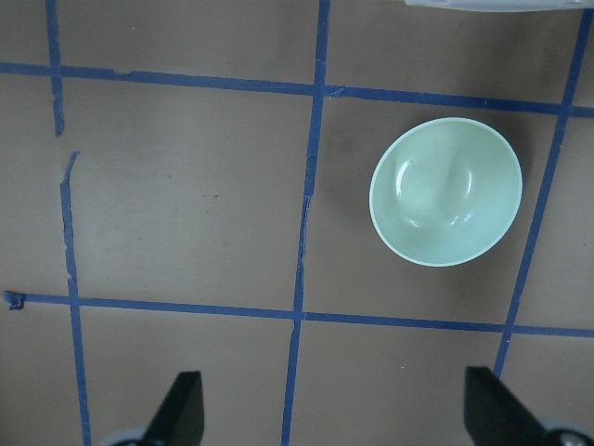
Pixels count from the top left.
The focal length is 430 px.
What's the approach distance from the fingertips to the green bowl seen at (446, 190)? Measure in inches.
In the gripper's forward direction, the gap from the tips to the green bowl seen at (446, 190) measures 11.1 in.
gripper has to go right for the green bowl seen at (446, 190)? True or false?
True
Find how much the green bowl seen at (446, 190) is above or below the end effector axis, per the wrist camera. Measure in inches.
In the tool frame, the up-or-down offset from the tool line to the green bowl seen at (446, 190) is 2.4 in up.
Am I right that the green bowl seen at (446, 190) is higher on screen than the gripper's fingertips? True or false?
True.
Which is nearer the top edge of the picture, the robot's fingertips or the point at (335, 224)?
The point at (335, 224) is nearer the top of the picture than the robot's fingertips.
